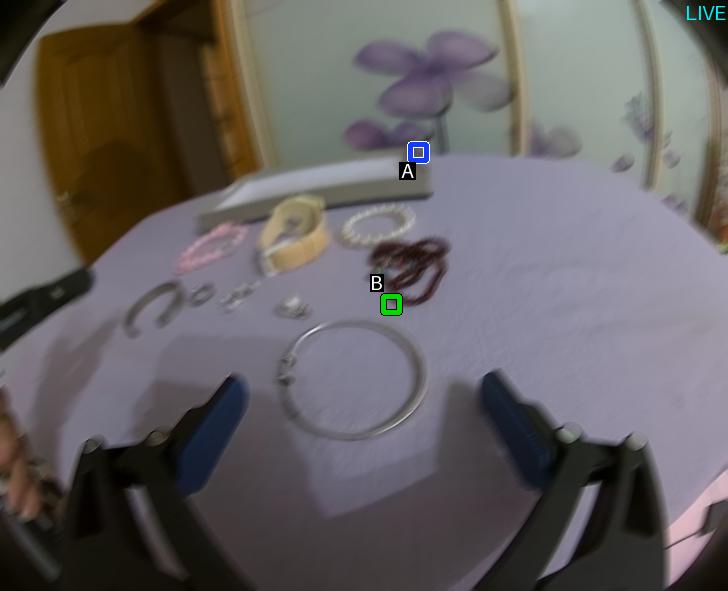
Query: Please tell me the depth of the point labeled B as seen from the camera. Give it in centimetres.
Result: about 16.7 cm
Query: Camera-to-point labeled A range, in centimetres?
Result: about 76.6 cm
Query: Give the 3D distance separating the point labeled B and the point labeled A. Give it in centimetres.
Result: about 75.7 cm
